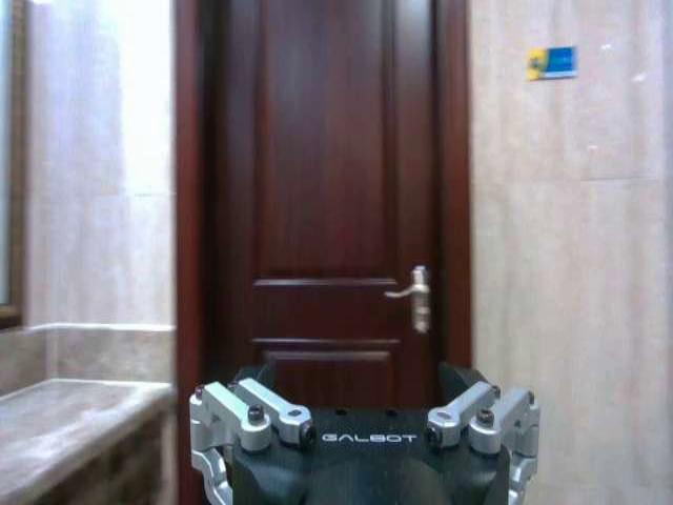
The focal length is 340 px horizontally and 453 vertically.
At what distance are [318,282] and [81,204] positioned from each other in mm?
727

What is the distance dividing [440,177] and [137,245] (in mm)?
895

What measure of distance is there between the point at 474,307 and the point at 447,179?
0.880 ft

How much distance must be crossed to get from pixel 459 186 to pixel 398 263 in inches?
9.52

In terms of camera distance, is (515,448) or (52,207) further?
(52,207)

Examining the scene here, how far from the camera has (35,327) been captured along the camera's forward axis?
0.96 metres

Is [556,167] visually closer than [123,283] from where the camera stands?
Yes

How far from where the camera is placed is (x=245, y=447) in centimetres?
13.1

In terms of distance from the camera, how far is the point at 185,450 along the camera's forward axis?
93.4cm

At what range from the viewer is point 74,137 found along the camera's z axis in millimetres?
1023

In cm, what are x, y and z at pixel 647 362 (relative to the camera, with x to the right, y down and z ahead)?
(77.8, 20.5, 86.5)

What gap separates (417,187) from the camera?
40.43 inches

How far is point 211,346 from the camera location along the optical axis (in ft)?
3.38

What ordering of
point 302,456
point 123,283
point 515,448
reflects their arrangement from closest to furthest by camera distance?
point 302,456 → point 515,448 → point 123,283

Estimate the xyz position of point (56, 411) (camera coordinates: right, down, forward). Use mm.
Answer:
(-655, 271, 783)

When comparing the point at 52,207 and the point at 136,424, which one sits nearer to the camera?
the point at 136,424

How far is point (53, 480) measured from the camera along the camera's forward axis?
22.98 inches

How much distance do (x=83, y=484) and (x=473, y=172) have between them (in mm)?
1046

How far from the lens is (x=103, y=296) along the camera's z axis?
1003 millimetres

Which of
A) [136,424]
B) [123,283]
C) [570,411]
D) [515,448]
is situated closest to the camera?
[515,448]

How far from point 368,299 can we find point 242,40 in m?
0.73

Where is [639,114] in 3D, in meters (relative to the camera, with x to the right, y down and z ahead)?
(0.774, -0.273, 0.884)

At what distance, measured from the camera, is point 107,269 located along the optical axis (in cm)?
100.5
